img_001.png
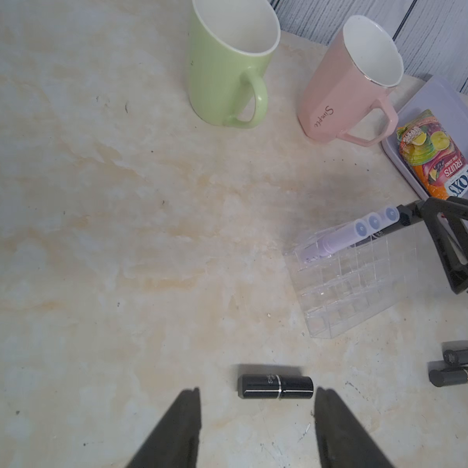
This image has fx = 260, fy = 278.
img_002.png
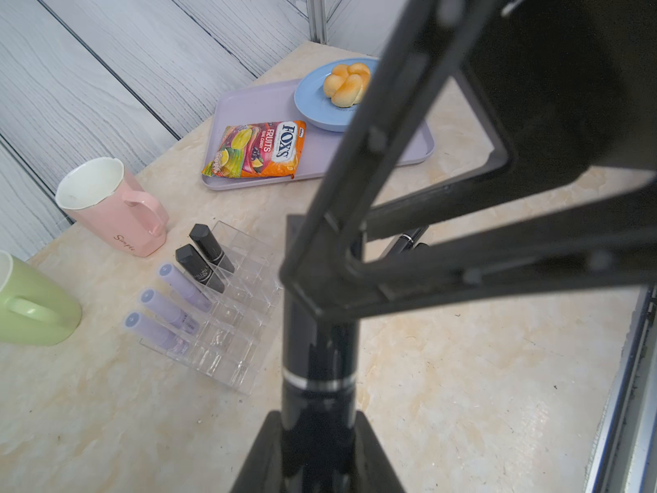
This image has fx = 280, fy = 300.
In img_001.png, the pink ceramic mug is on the right.
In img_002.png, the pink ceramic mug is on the left.
